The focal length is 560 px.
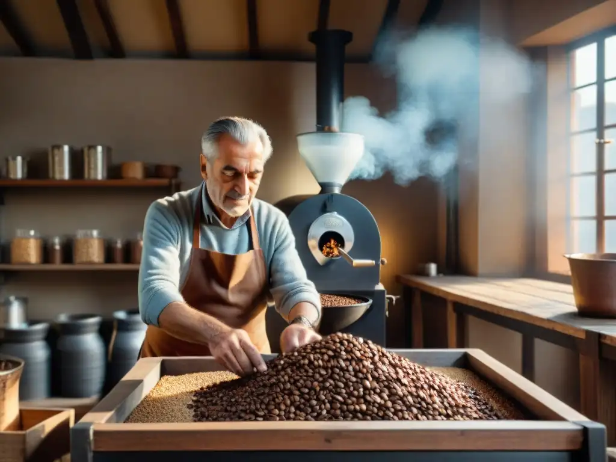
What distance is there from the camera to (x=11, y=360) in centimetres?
310

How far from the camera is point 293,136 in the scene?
14.5 ft

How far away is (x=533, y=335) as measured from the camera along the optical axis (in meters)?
2.31

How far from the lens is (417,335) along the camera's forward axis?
3.93 m

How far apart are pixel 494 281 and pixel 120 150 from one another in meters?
2.89

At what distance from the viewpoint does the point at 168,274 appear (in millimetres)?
1680

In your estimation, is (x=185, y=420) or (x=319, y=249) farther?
(x=319, y=249)

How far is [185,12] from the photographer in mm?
4156

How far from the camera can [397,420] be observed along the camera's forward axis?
1052 millimetres

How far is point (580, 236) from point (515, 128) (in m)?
0.80

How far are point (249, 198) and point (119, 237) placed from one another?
286 centimetres

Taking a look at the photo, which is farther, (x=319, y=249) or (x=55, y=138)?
(x=55, y=138)

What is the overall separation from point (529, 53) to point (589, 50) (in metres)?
0.37

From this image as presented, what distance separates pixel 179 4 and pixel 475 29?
210cm

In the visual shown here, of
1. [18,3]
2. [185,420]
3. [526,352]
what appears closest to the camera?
[185,420]

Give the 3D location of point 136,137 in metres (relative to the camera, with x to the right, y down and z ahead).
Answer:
(-1.32, -0.72, 4.37)

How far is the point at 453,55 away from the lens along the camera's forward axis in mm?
3900

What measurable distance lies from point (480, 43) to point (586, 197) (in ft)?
3.90

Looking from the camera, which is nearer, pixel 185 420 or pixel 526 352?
pixel 185 420

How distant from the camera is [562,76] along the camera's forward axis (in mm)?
3543

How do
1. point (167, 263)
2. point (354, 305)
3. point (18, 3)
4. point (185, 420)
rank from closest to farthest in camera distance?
point (185, 420) < point (167, 263) < point (354, 305) < point (18, 3)

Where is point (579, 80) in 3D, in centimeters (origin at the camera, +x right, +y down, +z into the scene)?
(165, -91, 343)

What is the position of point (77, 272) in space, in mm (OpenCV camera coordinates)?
(-1772, 321, 4340)
